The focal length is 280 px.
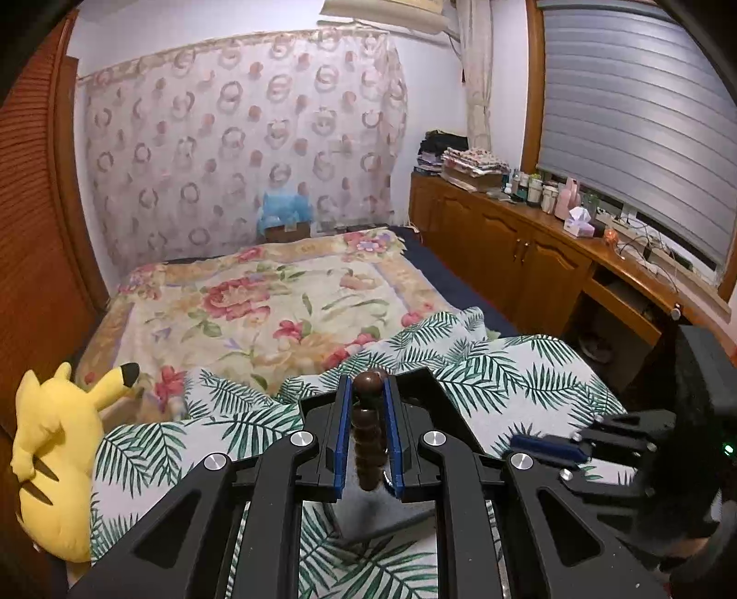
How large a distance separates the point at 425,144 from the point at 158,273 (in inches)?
76.18

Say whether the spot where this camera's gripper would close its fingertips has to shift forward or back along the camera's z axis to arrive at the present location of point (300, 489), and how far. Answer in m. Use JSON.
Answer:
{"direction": "back", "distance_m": 0.066}

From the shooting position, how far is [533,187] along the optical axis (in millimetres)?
1385

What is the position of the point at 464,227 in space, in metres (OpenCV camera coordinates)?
(0.596, -0.536, 1.640)

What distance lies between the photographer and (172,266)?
107.6 cm

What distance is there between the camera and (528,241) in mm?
1216

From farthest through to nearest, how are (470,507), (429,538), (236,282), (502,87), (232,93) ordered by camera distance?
(502,87) > (232,93) > (236,282) > (429,538) > (470,507)

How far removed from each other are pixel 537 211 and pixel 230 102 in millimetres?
1961

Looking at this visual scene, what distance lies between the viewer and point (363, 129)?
166.6 centimetres

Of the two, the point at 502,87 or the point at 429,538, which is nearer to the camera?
the point at 429,538

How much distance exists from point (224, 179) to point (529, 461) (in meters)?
1.999

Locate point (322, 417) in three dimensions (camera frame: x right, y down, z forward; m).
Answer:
(-0.016, 0.035, 0.092)

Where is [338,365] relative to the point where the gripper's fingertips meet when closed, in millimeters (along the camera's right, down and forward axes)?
(-73, 92, 564)

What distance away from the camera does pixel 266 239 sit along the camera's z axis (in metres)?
1.712

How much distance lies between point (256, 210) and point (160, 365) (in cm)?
140.8

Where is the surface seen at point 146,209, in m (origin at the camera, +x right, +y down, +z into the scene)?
(-1.495, -0.701, 1.376)

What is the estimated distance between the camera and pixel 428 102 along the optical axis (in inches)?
65.61

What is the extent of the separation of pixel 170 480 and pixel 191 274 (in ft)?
3.569

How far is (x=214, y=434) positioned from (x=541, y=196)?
183.3cm

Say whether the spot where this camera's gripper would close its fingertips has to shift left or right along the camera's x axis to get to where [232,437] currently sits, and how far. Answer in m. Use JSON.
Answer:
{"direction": "left", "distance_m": 0.140}

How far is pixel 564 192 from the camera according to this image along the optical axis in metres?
1.121

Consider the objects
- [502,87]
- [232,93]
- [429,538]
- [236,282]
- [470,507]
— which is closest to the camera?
[470,507]

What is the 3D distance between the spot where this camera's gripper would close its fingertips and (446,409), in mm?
143

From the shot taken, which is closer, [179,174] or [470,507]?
[470,507]

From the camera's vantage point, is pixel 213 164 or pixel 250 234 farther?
pixel 250 234

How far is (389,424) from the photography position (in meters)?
0.085

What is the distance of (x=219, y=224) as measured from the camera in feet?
5.524
